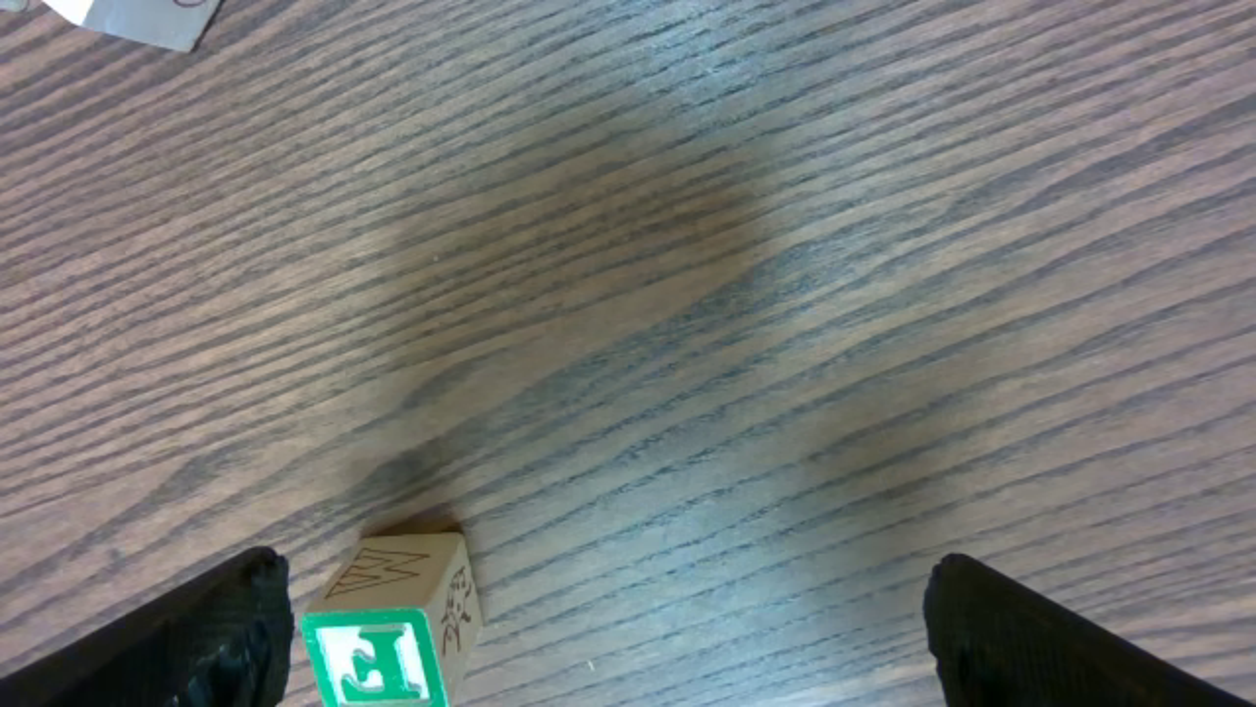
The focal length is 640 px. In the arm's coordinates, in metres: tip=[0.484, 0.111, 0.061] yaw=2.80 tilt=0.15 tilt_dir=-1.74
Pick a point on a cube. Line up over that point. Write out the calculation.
Cube: at (395, 619)
Where the gripper would land: (630, 419)
Offset right in the picture ≈ -0.051 m
Offset up in the picture ≈ -0.036 m
Picture right, in the arm's axes = (cos(yaw), sin(yaw)) = (cos(2.80), sin(2.80)) = (-0.942, 0.335)
Picture up, in the arm's axes = (-sin(yaw), cos(yaw)) = (-0.335, -0.942)
Move = offset right × picture right + offset up × picture up = -0.051 × (-0.942, 0.335) + (-0.036) × (-0.335, -0.942) = (0.060, 0.017) m
New position = tip + move = (0.484, 0.111) + (0.060, 0.017) = (0.544, 0.128) m
Length of the move = √(0.060² + 0.017²) = 0.062 m
Lined up before the move (within 0.02 m)? 0.062 ≥ 0.02, so no
